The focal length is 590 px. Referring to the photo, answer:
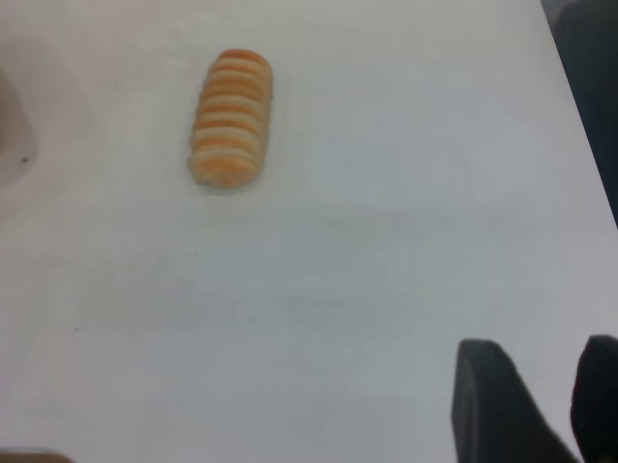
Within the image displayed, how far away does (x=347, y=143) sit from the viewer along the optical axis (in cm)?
54.5

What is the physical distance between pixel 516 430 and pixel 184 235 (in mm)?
418

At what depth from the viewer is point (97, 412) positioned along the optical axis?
0.411 m

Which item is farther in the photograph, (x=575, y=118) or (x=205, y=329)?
(x=575, y=118)

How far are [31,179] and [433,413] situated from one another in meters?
0.380

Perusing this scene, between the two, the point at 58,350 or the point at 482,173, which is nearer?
the point at 58,350

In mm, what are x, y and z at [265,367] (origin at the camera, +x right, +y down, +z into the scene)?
(-28, 97, 431)

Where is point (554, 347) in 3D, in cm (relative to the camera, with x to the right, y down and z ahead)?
(19.0, 8.5, 44.9)

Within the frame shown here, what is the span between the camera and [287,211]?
50.3cm

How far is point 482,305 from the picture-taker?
1.524ft

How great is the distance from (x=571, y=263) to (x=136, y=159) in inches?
15.01

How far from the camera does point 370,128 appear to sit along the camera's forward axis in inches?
21.82

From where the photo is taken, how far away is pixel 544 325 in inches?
18.02

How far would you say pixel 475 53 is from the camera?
2.009 feet

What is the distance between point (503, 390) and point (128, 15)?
0.619 metres

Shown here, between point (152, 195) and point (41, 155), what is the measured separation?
4.27 inches

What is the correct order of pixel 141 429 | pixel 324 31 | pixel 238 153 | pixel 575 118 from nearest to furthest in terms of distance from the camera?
pixel 141 429
pixel 238 153
pixel 575 118
pixel 324 31

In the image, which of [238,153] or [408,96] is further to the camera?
[408,96]

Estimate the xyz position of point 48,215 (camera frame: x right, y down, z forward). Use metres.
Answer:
(-0.211, -0.017, 0.491)

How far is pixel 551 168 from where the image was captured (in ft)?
1.764

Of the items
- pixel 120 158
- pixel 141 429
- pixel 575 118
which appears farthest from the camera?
pixel 575 118

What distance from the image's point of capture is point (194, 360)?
43.2cm

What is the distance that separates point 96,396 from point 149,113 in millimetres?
266
